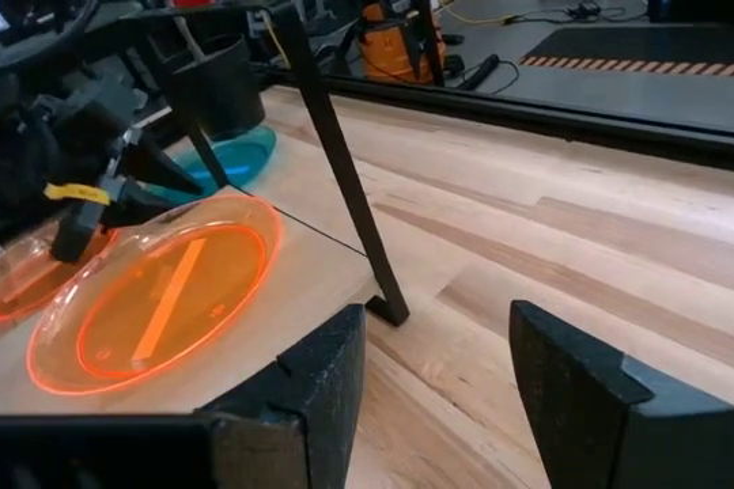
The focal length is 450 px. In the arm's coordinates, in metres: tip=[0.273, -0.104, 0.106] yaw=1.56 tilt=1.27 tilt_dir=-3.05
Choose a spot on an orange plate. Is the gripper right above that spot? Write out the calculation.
Orange plate: at (158, 294)
Where the gripper would land: below the image
Gap right in the image ≈ -0.185 m
Gap up in the image ≈ 0.119 m
Image right, in the arm's axes = (cos(yaw), sin(yaw)) = (cos(1.56), sin(1.56)) = (0.011, 1.000)
Image up, in the arm's axes = (-sin(yaw), cos(yaw)) = (-1.000, 0.011)
Move = gap right * image right + gap up * image up = -0.185 * (0.011, 1.000) + 0.119 * (-1.000, 0.011) = (-0.121, -0.184) m
Target = tip + move = (0.273, -0.104) + (-0.121, -0.184) = (0.152, -0.288) m
Length of the move = sqrt((-0.121)^2 + (-0.184)^2) = 0.220 m
Lined up (within 0.02 m)? 0.220 >= 0.02, so no
